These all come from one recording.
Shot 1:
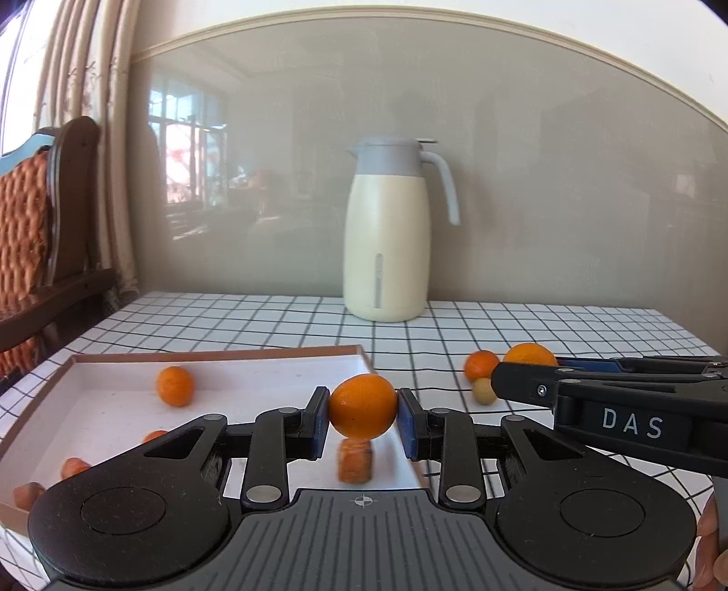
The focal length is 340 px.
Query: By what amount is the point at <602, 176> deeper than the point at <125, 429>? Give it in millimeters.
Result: It's 272 millimetres deeper.
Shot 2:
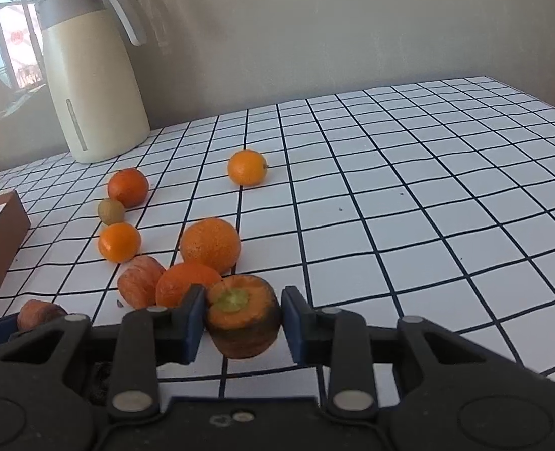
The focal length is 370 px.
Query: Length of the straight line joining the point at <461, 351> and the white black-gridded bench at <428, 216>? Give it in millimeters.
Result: The distance is about 197 millimetres.
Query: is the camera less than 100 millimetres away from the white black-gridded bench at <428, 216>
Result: no
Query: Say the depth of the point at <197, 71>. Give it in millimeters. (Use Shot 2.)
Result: Roughly 566 millimetres from the viewpoint.
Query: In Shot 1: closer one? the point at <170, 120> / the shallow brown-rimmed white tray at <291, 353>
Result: The shallow brown-rimmed white tray at <291, 353> is closer.
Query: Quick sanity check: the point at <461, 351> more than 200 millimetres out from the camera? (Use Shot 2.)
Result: no
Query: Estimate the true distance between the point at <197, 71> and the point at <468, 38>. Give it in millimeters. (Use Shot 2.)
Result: Straight line: 475 millimetres.
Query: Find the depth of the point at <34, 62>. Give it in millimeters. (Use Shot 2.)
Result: It's roughly 533 millimetres from the lens.
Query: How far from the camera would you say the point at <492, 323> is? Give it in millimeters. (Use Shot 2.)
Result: It's about 167 millimetres away.
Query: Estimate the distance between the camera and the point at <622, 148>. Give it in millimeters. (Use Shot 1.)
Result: The camera is 491 millimetres from the point at <622, 148>.
